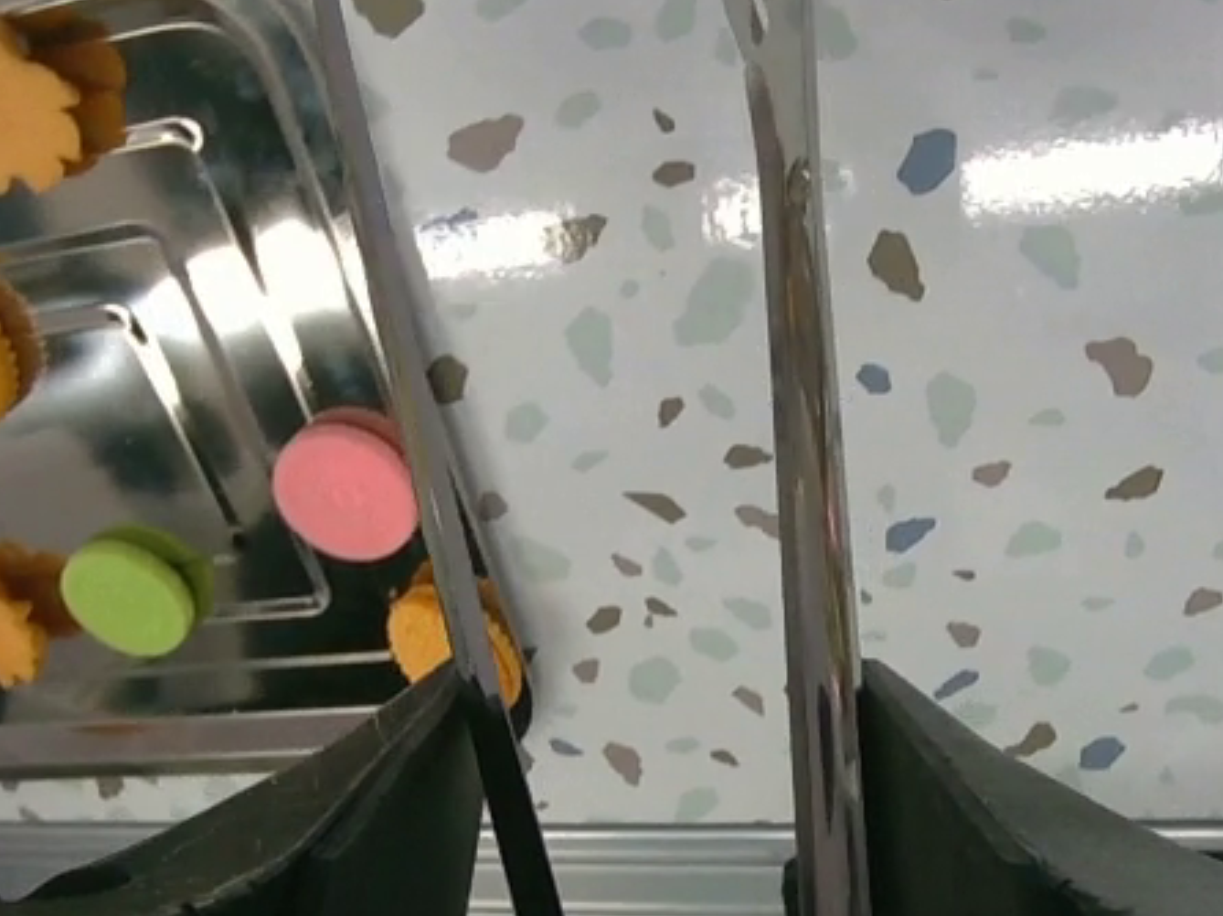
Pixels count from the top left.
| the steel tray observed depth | 0.299 metres |
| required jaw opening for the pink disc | 0.045 metres |
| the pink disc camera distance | 0.321 metres |
